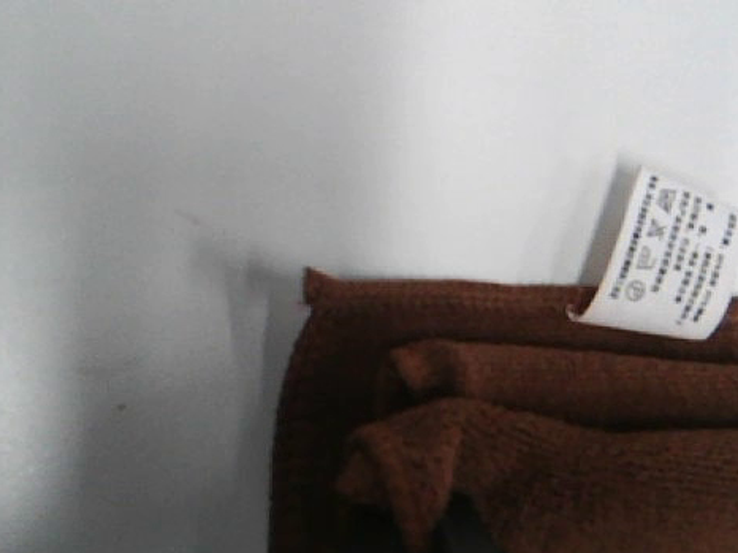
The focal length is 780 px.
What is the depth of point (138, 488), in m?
0.119
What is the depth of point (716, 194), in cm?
15.3
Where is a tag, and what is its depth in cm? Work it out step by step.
Pixel: (659, 255)
Opposite edges: (644, 332), (701, 192)
Span in the image = sqrt((701 - 644)^2 + (332 - 192)^2) = 151 px
True span ≈ 2.7 cm
Distance = focal length * true span / span in the image = 780 * 2.7 / 151 = 13.9 cm
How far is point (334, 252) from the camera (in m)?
0.127
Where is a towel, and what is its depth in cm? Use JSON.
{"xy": [670, 476], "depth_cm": 12.9}
